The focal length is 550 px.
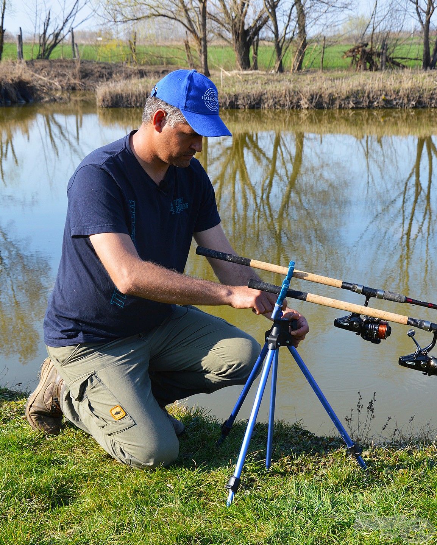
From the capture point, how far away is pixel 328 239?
7.05m

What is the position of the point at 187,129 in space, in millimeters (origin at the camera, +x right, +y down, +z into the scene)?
(-154, -703, 2729)

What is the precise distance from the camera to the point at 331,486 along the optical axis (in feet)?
8.73

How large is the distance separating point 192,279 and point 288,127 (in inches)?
605

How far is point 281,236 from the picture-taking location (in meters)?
7.17

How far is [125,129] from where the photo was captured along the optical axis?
17.0m

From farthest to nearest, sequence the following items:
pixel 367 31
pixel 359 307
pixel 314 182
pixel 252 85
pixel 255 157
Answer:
1. pixel 367 31
2. pixel 252 85
3. pixel 255 157
4. pixel 314 182
5. pixel 359 307

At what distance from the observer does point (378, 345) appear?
4.59 m

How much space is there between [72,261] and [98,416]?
2.65ft

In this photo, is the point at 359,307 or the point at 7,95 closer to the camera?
the point at 359,307

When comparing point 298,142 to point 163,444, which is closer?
point 163,444

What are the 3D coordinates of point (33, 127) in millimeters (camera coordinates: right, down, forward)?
(-5924, -4660, 17797)

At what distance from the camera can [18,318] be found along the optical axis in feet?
17.0

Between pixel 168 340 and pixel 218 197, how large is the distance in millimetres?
6009

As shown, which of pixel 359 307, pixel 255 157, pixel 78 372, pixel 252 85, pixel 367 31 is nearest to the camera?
pixel 359 307

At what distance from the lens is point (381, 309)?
520cm

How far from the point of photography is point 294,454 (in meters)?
2.97

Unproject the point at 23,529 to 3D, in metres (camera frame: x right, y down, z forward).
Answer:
(-0.85, 1.12, 2.41)

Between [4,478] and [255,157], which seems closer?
[4,478]

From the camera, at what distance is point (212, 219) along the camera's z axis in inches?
132

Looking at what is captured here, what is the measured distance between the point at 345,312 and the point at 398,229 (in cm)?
281

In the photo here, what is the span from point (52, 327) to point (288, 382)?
1890mm

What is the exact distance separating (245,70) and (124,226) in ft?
103
